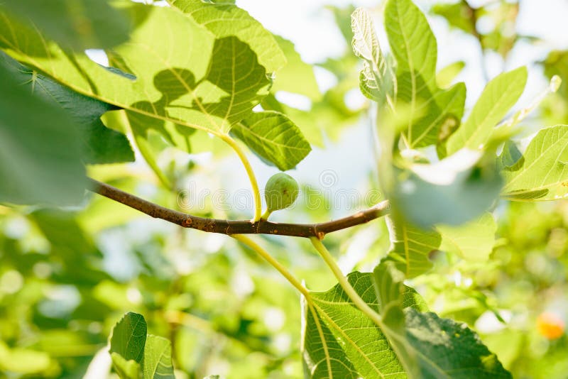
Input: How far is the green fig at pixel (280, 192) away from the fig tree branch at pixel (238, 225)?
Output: 34 mm
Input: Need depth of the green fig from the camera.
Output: 475 mm
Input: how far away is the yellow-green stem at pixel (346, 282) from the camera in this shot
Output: 481 mm
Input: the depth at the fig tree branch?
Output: 483 mm
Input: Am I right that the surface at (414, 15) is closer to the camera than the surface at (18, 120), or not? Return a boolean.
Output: false
